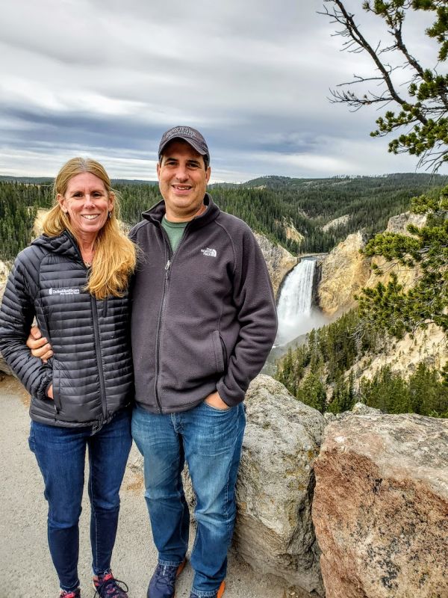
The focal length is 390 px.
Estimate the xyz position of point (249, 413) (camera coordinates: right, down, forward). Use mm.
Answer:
(265, 1214, 4090)

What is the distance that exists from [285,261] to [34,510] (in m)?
76.9

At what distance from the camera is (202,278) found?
2590mm

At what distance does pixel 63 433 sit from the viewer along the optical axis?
2625 millimetres

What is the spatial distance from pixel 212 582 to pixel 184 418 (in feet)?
4.59

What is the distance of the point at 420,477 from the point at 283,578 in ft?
6.25

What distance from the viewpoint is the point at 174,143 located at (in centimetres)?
255

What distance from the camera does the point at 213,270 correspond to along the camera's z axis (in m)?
2.59

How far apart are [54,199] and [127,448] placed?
189cm

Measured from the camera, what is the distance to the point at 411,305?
657cm

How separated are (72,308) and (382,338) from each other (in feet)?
128

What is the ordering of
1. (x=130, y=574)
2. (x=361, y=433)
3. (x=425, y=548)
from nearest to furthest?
(x=425, y=548)
(x=361, y=433)
(x=130, y=574)

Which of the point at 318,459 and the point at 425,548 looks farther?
the point at 318,459

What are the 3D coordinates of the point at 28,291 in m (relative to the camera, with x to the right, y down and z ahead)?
(-1.27, -0.05, 2.51)

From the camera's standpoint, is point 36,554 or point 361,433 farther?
point 36,554

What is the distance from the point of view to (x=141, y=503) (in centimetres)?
461

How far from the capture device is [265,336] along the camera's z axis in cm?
257

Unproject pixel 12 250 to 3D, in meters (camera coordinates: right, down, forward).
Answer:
(-31.44, -7.15, 57.34)

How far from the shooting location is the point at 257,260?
261cm

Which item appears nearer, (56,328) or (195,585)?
(56,328)

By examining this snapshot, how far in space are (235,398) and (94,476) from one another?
1277 mm

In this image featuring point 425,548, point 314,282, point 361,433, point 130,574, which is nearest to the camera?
point 425,548

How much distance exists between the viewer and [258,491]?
3385 mm
